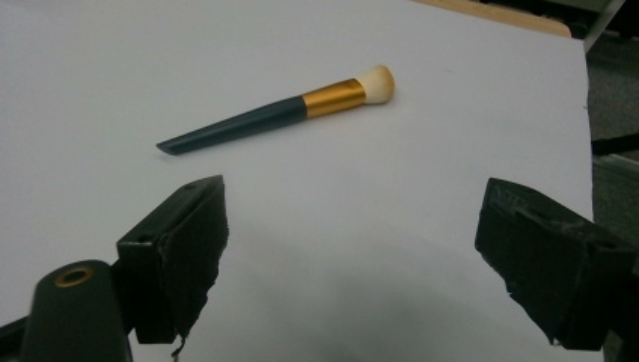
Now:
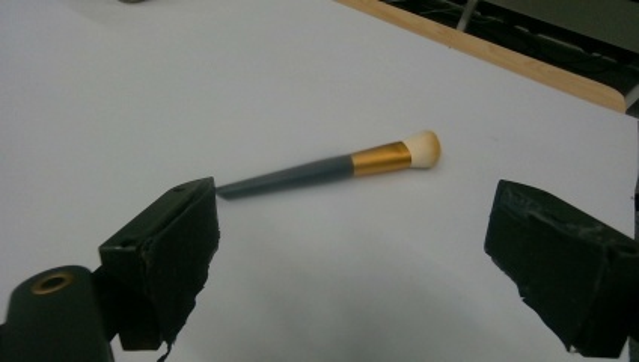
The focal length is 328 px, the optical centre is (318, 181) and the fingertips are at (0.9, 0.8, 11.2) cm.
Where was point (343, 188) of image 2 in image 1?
[297, 131]
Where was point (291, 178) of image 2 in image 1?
[242, 125]
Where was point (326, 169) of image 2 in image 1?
[277, 113]
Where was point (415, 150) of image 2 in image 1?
[368, 85]
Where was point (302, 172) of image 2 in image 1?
[253, 118]
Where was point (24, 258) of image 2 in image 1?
out of view
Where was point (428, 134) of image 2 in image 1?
[381, 69]
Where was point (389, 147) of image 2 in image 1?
[342, 84]
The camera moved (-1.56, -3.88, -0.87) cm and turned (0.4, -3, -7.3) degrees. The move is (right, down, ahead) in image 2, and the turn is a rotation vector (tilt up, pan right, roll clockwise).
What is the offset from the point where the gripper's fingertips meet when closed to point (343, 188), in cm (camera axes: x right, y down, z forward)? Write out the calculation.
Same point in image 1: (297, 131)
Lens distortion: small
Without the rotation = (297, 131) rotated by (-0.4, 3, 7.3) degrees = (321, 132)
Disparity in y = 132 - 188 = -56 px
Pixels from centre = 132 - 181 = -49 px
Depth = (focal length · move down - pixels from centre · move ahead) / disparity = (328 · (-3.88) - (-49) · (-0.87)) / (-56) = (-1272.64 - 42.63) / (-56) = -1315.27 / (-56) = 23.5 cm
Right of the camera = (x - centre x) · depth / focal length = (343 - 318) · 23.5 / 328 = 1.8 cm
Down from the camera = (y - centre y) · depth / focal length = (188 - 181) · 23.5 / 328 = 0.5 cm
Offset = (right, down, depth) - fingertips = (1.8, 0.5, 23.5) - (0.9, 0.8, 11.2) = (0.9, -0.3, 12.3) cm
Between the fingers? no
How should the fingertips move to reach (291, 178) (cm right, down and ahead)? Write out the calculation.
Same point in image 1: (242, 125)
Lens distortion: small
Without the rotation = (242, 125) rotated by (-0.4, 3, 7.3) degrees = (267, 120)
Disparity in y = 120 - 178 = -58 px
Pixels from centre = 120 - 181 = -61 px
Depth = (focal length · move down - pixels from centre · move ahead) / disparity = (328 · (-3.88) - (-61) · (-0.87)) / (-58) = (-1272.64 - 53.07) / (-58) = -1325.71 / (-58) = 22.9 cm
Right of the camera = (x - centre x) · depth / focal length = (291 - 318) · 22.9 / 328 = -1.9 cm
Down from the camera = (y - centre y) · depth / focal length = (178 - 181) · 22.9 / 328 = -0.2 cm
Offset = (right, down, depth) - fingertips = (-1.9, -0.2, 22.9) - (0.9, 0.8, 11.2) = (-2.8, -1.0, 11.7) cm
Between the fingers? no
